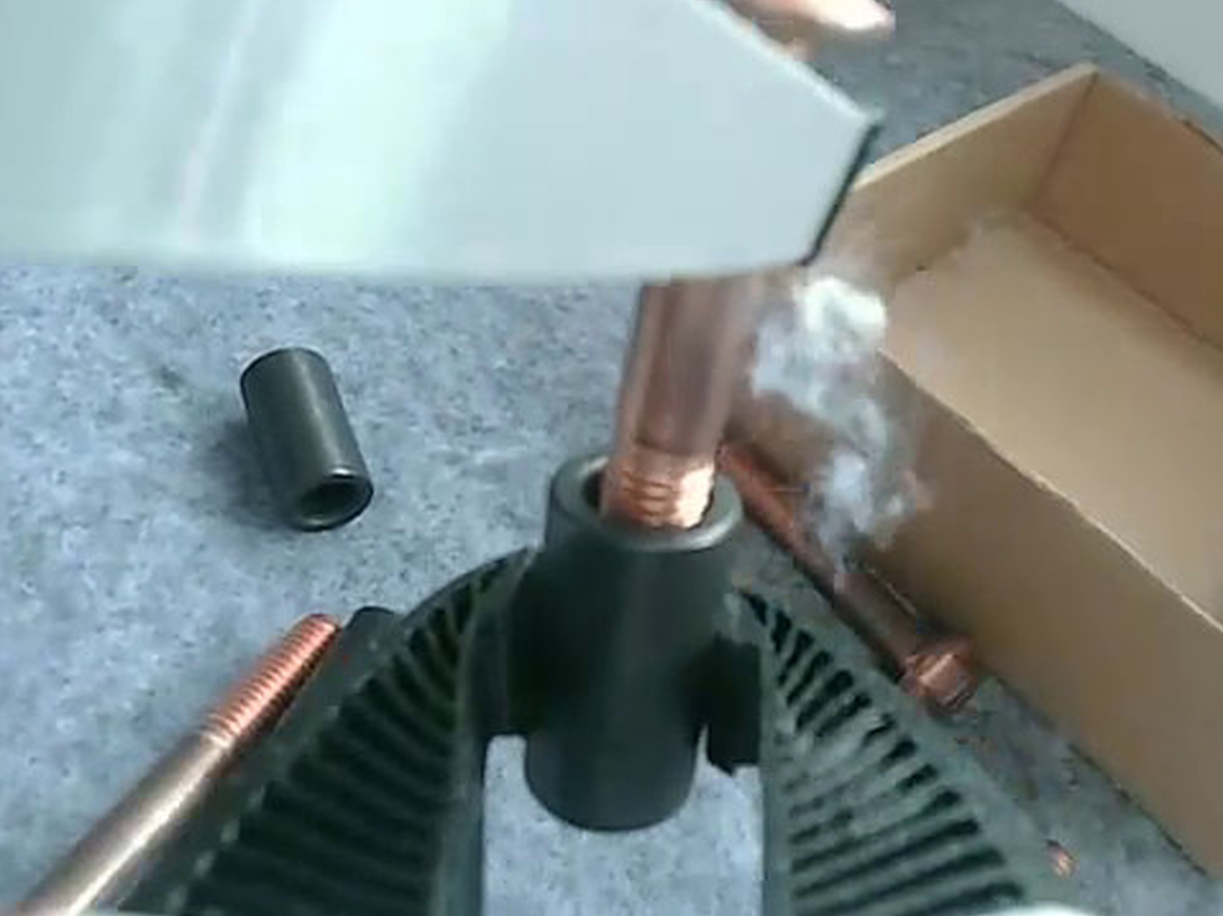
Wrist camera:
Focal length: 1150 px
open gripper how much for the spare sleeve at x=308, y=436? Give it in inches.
roughly 0.7in
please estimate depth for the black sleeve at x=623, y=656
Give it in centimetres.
That's 10.5cm.
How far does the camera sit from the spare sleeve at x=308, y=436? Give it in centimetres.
Roughly 22.1cm from the viewpoint.
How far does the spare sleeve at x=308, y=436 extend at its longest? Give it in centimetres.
It's about 3.8cm long.
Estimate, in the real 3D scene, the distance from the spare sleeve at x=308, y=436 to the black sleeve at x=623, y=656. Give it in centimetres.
About 13.5cm apart.
